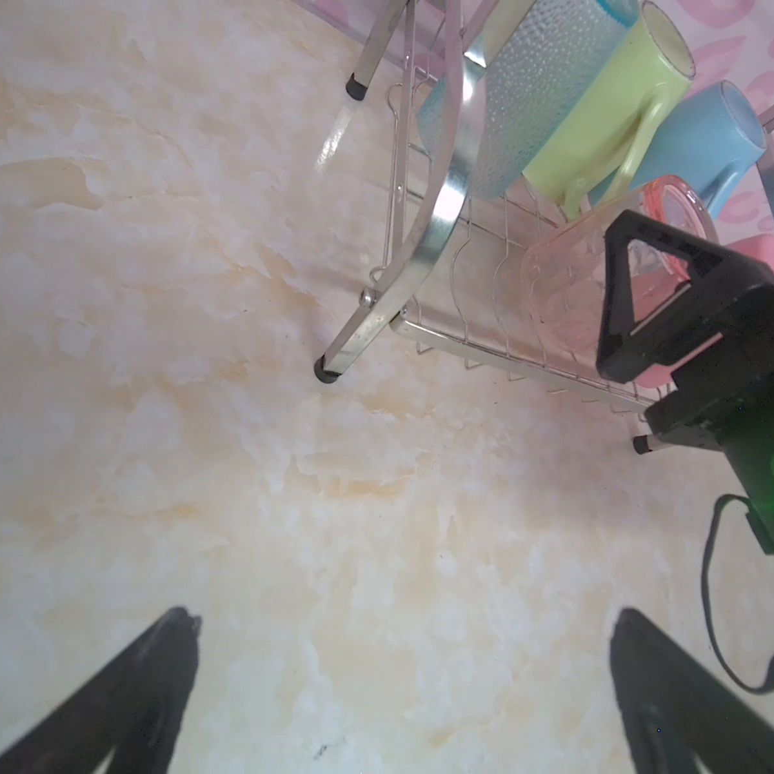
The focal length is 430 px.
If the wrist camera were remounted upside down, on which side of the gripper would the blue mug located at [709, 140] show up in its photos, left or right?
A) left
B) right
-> A) left
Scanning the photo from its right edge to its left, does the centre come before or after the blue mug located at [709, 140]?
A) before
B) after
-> B) after
